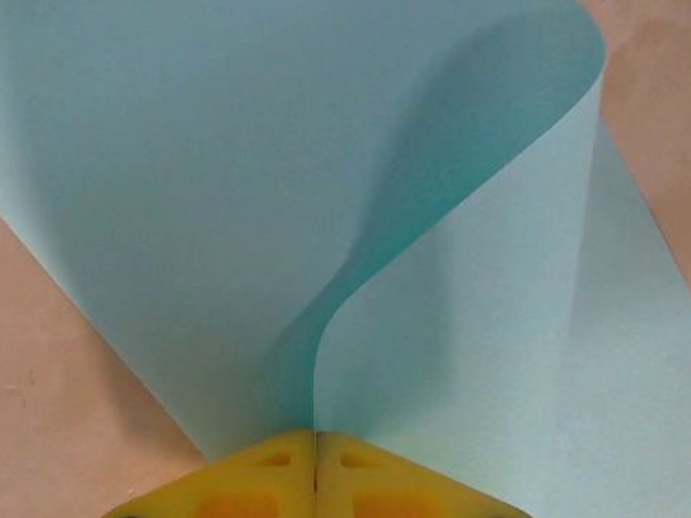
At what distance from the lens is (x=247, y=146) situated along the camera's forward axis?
0.088m

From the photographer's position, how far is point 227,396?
0.090 m

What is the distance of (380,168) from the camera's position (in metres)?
0.097

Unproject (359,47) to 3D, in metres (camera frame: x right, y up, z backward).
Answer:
(0.002, 0.036, -0.094)

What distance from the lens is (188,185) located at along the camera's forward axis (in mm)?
85

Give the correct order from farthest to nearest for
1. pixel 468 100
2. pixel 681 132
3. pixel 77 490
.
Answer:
pixel 681 132 → pixel 468 100 → pixel 77 490

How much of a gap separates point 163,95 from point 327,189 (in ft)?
0.097

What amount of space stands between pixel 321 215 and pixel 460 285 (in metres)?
0.029

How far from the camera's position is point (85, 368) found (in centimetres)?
8.1

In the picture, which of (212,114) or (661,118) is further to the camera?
(661,118)

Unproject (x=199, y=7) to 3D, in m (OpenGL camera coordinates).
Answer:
(-0.022, 0.039, -0.084)

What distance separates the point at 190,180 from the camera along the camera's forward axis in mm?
85

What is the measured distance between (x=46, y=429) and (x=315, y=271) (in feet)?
0.156

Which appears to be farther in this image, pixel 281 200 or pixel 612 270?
pixel 612 270

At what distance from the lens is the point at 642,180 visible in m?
0.120

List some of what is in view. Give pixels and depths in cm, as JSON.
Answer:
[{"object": "sheet", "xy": [222, 111], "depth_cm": 8.6}]

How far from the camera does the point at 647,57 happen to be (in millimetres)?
118

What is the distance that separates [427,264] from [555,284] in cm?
2.9
